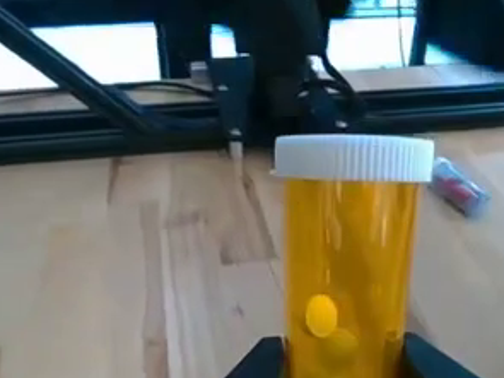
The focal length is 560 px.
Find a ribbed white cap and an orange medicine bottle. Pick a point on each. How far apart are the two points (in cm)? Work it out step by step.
Ribbed white cap: pixel (316, 158), depth ≈ 8.9 cm
Orange medicine bottle: pixel (354, 177), depth ≈ 8.8 cm
Difference across the image ≈ 0.7 cm
Depth difference = 8.9 - 8.8 = 0.1 cm
Distance = √(difference across the image² + depth difference²) = √(0.7² + 0.1²) = 0.7 cm
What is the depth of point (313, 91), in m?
0.567
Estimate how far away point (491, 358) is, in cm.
35.8
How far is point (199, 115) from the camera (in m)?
0.575
